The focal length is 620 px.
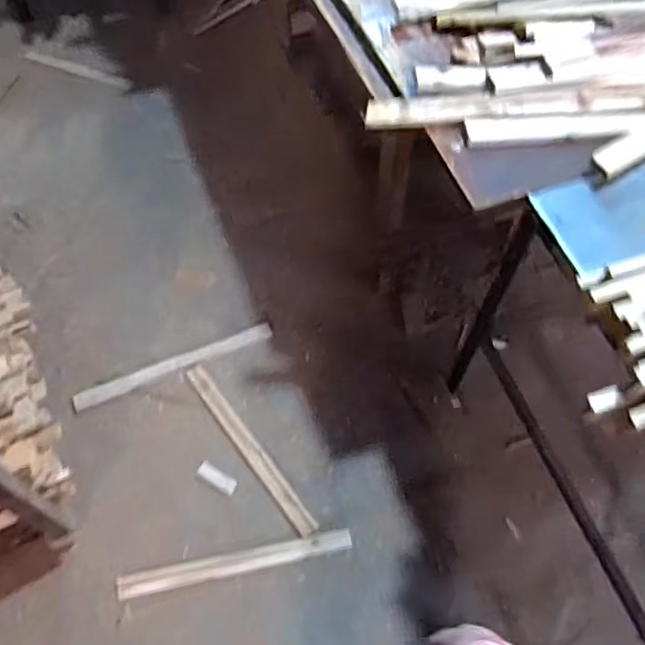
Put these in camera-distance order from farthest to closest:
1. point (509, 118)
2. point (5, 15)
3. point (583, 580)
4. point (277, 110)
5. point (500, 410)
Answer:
point (5, 15) > point (277, 110) > point (500, 410) > point (583, 580) > point (509, 118)

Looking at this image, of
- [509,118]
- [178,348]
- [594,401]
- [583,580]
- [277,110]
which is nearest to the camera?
[594,401]

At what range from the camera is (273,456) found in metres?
1.41

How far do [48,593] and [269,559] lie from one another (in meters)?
0.44

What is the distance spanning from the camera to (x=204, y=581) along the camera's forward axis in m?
1.27

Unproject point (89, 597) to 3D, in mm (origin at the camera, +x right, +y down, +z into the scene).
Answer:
(-464, 547, 1247)

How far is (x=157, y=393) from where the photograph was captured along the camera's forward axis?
149.6cm

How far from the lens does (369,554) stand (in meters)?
1.29

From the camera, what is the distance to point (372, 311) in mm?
1628

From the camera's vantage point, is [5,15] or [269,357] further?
[5,15]

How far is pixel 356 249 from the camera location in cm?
171.3

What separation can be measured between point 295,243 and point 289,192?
157 mm

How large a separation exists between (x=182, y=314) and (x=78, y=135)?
796 millimetres

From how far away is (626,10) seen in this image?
1002mm

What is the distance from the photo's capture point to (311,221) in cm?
172.9

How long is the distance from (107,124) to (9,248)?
0.57m

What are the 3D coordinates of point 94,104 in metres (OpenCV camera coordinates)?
(-0.738, -0.708, 2.066)

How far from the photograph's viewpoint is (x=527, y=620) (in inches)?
49.93

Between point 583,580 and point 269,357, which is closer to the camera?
point 583,580

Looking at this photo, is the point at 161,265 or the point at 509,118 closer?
the point at 509,118

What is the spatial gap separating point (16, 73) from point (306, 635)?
1.91 meters

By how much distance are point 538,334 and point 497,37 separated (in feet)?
2.49

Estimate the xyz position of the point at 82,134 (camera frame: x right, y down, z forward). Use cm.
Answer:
(-75.6, -59.1, 200.2)
